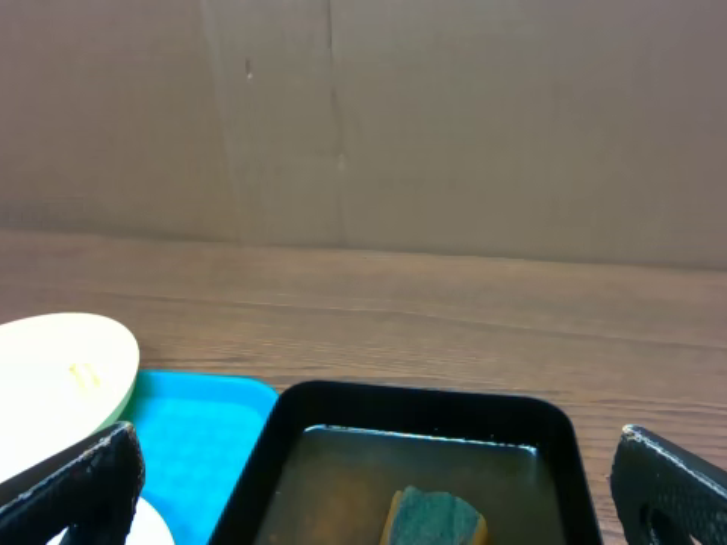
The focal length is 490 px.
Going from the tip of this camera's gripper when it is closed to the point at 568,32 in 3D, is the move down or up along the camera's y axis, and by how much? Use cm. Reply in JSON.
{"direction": "up", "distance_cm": 27.9}

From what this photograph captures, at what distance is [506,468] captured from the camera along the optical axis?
0.309 meters

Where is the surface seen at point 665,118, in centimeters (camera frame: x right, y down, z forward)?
(32.0, -16.3, 50.7)

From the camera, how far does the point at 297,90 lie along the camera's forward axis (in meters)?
0.577

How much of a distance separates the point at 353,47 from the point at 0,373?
45.7 centimetres

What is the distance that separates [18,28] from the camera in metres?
0.625

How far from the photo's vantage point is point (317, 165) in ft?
2.026

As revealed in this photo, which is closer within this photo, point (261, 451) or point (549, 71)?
point (261, 451)

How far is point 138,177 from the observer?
689mm

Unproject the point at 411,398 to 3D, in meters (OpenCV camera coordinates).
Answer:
(0.032, 0.085, 0.329)

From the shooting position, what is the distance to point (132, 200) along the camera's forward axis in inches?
27.99

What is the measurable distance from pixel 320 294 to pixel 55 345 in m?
0.251

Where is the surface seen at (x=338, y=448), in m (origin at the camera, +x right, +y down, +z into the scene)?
(-0.017, 0.119, 0.331)

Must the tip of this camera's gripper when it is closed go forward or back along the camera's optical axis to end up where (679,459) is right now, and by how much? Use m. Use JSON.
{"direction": "back", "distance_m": 0.020}

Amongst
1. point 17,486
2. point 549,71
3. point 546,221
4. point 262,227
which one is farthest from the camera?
point 262,227

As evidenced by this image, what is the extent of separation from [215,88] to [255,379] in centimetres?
37.3

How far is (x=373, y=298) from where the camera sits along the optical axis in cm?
53.0

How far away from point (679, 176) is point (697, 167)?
19mm

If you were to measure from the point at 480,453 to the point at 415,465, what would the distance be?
0.145 feet

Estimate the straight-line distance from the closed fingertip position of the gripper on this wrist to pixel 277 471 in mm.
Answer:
241

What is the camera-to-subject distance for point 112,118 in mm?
654

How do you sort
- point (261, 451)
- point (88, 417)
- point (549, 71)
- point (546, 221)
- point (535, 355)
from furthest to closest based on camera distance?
point (546, 221) > point (549, 71) > point (535, 355) > point (88, 417) > point (261, 451)

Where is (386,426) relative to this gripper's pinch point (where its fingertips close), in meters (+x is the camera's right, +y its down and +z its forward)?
(0.014, 0.072, 0.244)

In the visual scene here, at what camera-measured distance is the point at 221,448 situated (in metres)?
0.338

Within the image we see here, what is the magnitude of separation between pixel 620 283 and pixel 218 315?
0.439 metres

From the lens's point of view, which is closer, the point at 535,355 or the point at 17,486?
the point at 17,486

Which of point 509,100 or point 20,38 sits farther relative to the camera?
point 20,38
